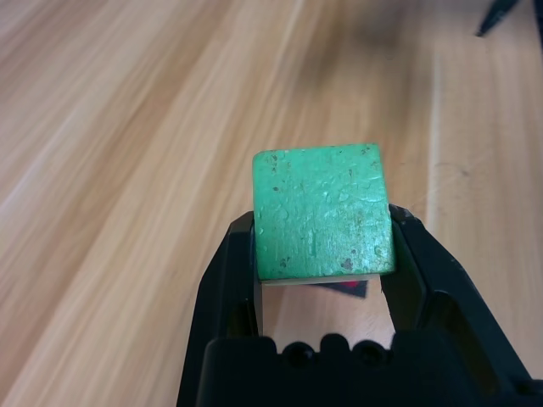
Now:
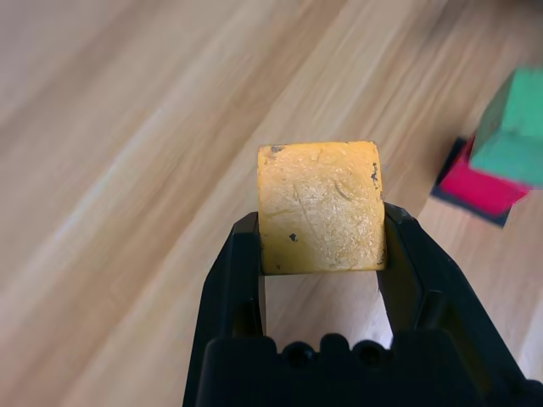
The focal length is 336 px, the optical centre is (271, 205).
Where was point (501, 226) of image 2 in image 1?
[365, 292]
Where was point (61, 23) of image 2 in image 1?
out of view
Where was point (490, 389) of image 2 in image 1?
on the gripper
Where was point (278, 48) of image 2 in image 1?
[113, 147]
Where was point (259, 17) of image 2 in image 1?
[90, 118]
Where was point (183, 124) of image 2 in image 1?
[4, 255]
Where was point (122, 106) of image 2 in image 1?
out of view
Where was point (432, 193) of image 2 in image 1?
hidden
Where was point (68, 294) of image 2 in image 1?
out of view
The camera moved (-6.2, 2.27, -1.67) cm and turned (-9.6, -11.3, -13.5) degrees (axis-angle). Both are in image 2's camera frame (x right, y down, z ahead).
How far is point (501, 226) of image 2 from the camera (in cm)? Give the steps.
Same point in image 1: (365, 292)
Lens distortion: small
Without the rotation = (365, 292) rotated by (9.6, 11.3, 13.5) degrees = (418, 266)
Parallax in x = 418 − 501 = -83 px
Pixels from centre = 418 − 271 = 147 px
Depth = (focal length × move right − pixels from centre × move ahead) / parallax = (336 × (-6.2) − 147 × (-1.67)) / (-83) = (-2083.2 − (-245.49)) / (-83) = -1837.71 / (-83) = 22.1 cm
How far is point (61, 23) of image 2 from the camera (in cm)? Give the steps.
Same point in image 1: out of view, so can't triangulate
Estimated depth ≈ 35.2 cm
